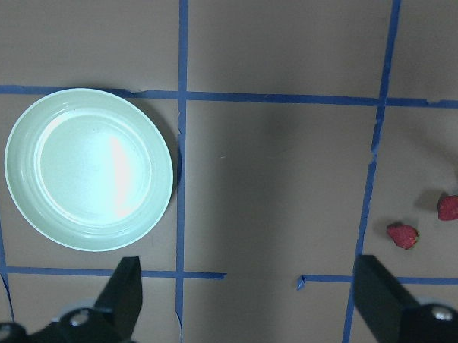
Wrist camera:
Input: If the hand keeps moving straight where it points, how far until the fingertips are level with the strawberry at (405,235), in millimetres?
Output: Approx. 275 millimeters.
Input: Tell me how much farther the gripper must advance to line up with the plate at (89,167). In millimetres, please.
Output: Approx. 275 millimeters.
